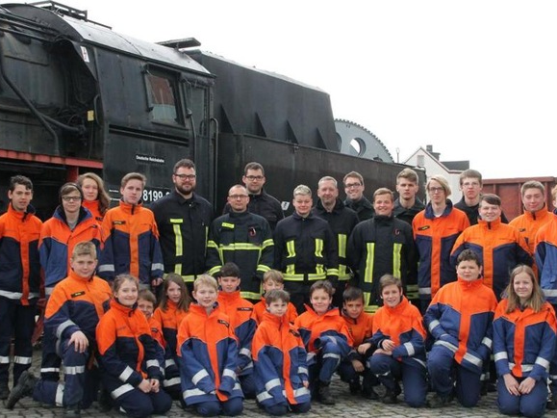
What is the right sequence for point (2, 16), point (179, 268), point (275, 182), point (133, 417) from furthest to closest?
1. point (275, 182)
2. point (2, 16)
3. point (179, 268)
4. point (133, 417)

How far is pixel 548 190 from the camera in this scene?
44.2 feet

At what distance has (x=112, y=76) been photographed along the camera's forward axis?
7857 millimetres

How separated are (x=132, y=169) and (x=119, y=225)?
1831 millimetres

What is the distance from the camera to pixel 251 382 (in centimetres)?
574

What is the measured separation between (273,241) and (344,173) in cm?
437

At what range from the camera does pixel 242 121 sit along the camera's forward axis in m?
10.3

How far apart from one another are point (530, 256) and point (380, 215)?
1.29 meters

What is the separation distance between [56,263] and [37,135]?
7.58 feet

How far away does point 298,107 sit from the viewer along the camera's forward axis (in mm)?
11566

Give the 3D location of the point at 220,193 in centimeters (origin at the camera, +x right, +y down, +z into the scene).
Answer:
(-70, -19, 901)

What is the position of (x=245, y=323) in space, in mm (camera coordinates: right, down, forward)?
(-259, 904, 5914)

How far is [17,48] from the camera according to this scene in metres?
7.62

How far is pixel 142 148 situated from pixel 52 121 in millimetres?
959

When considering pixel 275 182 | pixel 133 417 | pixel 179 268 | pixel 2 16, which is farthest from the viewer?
pixel 275 182

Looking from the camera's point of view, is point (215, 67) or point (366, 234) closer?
point (366, 234)

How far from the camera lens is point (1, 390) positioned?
5.66 m

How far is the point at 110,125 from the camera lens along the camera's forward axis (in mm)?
7610

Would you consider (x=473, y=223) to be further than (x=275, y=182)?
No

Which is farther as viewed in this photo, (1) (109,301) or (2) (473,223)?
(2) (473,223)

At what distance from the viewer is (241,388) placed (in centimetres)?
576

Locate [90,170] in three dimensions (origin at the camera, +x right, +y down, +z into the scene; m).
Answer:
(-1.89, -0.38, 7.53)

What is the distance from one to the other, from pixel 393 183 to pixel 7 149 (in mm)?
6547
